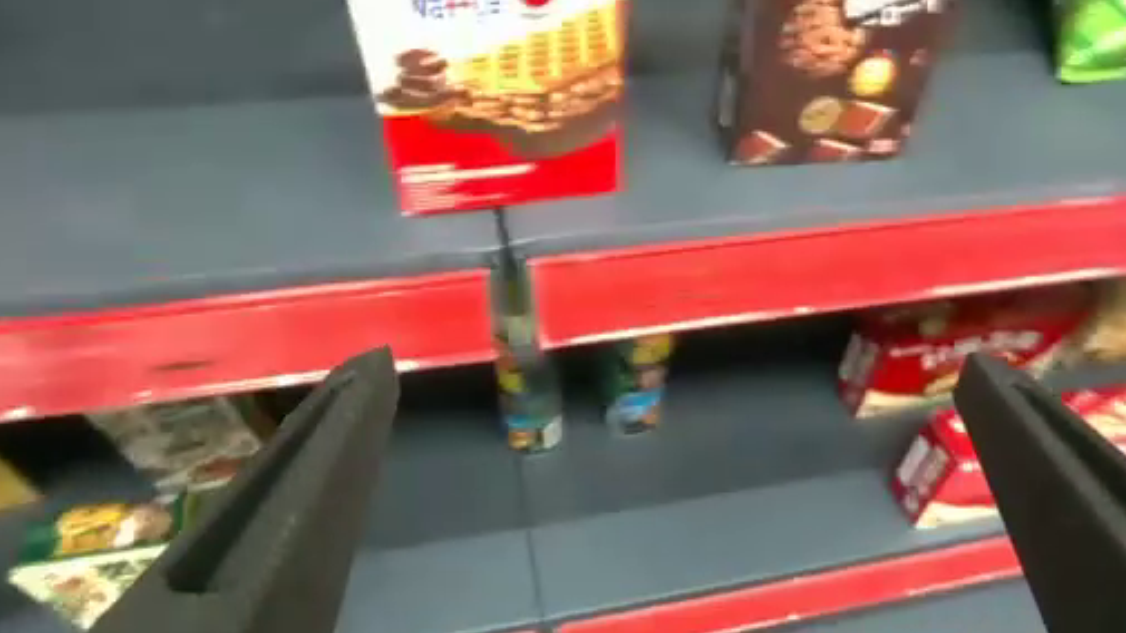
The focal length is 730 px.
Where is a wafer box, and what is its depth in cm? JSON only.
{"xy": [505, 85], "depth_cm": 30.5}
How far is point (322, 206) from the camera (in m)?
0.334
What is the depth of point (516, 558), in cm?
67.8
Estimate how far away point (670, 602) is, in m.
0.668
